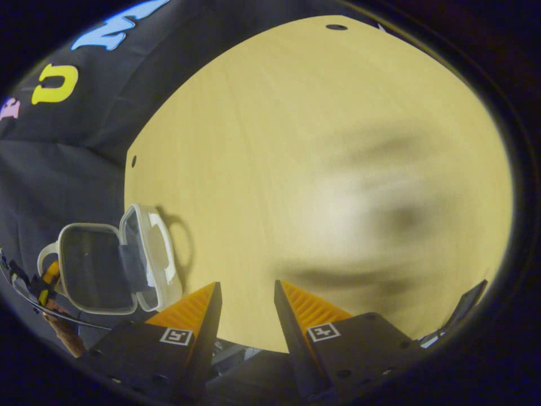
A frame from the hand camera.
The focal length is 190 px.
**Question:** How distant is the spot at pixel 133,291 from the spot at pixel 104,144, in inches? Use a full sentence.
**Answer:** Between the spot at pixel 104,144 and the spot at pixel 133,291, the distance is 37.5 inches.

**Question:** How distant is the spot at pixel 368,139 from the spot at pixel 180,171, in inches? Use a full sentence.
**Answer:** Between the spot at pixel 180,171 and the spot at pixel 368,139, the distance is 11.0 inches.

**Question:** How distant is the spot at pixel 166,202 from the spot at pixel 315,115, in inches? Use a full sentence.
**Answer:** Between the spot at pixel 315,115 and the spot at pixel 166,202, the distance is 11.3 inches.

**Question:** Can you tell how far the spot at pixel 306,154 is from the camera, in inches? Use a full sentence.
**Answer:** The spot at pixel 306,154 appears at a camera distance of 6.6 inches.

**Question:** Report the depth difference of the spot at pixel 133,291 with respect to the spot at pixel 315,115. In inches, please. Use a full sentence.
**Answer:** The spot at pixel 133,291 is farther from the camera than the spot at pixel 315,115 by 3.2 inches.

**Question:** How far away does the spot at pixel 180,171 sit from the point where this was shot, in inches? Use a full sentence.
**Answer:** The distance between the lens and the spot at pixel 180,171 is 10.8 inches.

